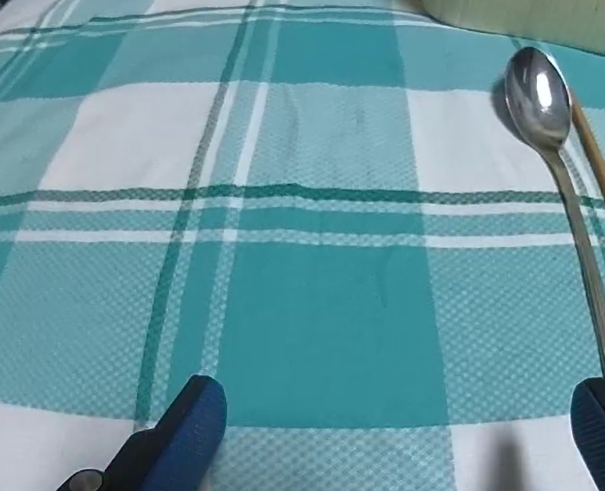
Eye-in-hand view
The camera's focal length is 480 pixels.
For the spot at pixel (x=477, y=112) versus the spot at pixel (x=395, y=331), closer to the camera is the spot at pixel (x=395, y=331).
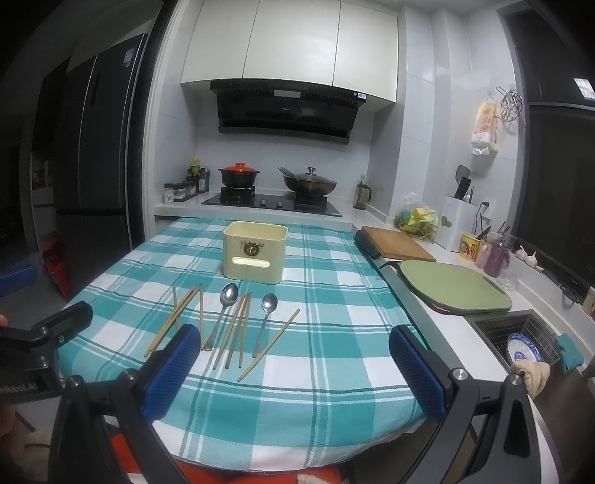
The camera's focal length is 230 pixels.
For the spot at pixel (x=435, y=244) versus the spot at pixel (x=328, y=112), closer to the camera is the spot at pixel (x=435, y=244).
